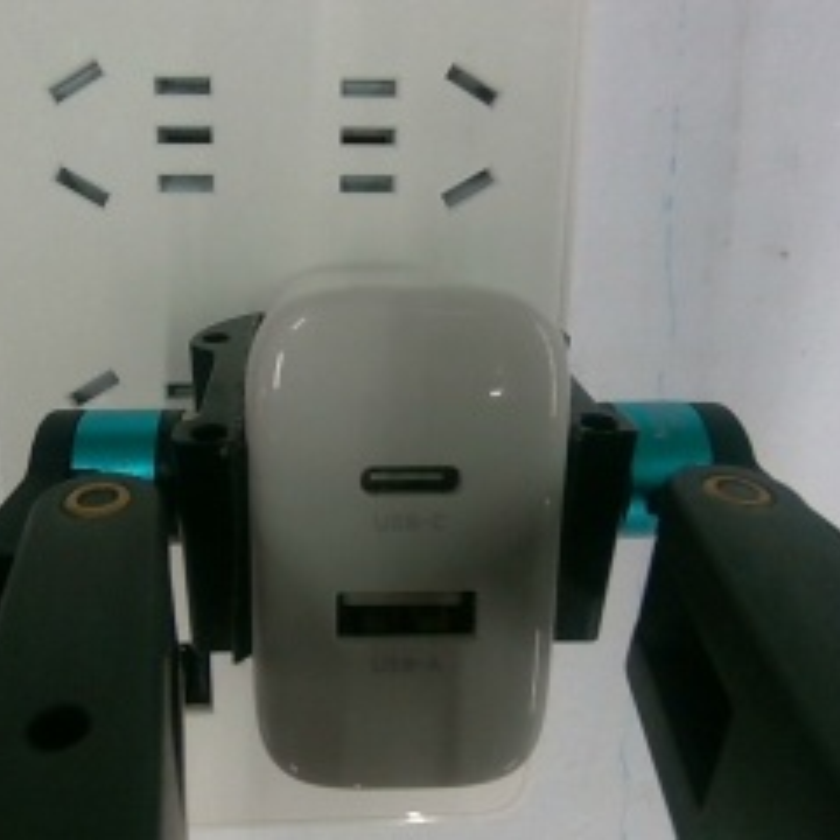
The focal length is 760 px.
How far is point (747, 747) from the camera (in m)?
0.058
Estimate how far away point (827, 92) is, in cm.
13.5
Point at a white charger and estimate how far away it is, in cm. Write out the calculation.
Location: (407, 386)
Opposite edges: (253, 528), (558, 528)
Size in pixels = 558 - 253 = 305 px
True size ≈ 3.4 cm
Depth = focal length · true size / size in pixels = 760 · 3.4 / 305 = 8.5 cm
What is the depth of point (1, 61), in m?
0.101
